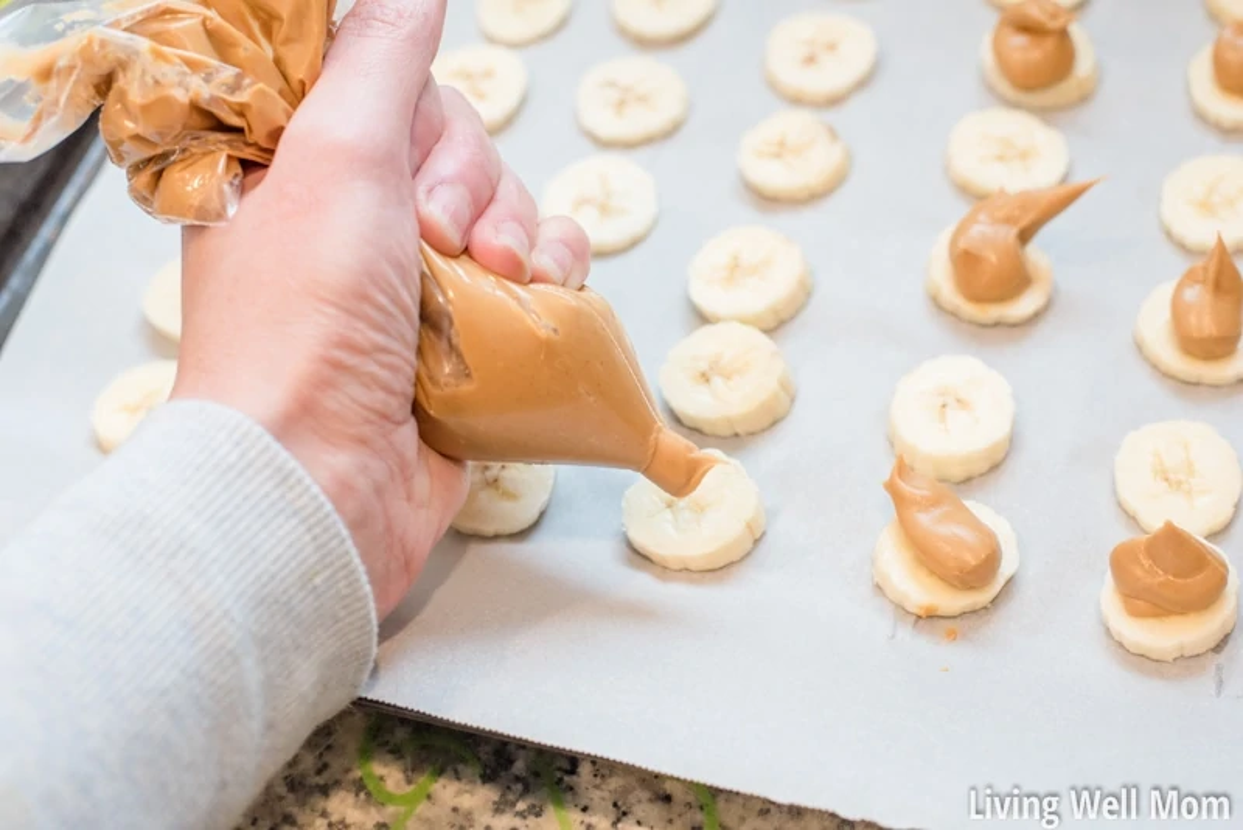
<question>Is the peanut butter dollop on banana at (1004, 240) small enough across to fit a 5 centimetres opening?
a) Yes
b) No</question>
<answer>a</answer>
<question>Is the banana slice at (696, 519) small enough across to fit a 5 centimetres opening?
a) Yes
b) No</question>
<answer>a</answer>
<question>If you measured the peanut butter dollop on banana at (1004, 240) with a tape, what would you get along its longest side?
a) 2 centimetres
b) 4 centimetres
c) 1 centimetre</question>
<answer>b</answer>
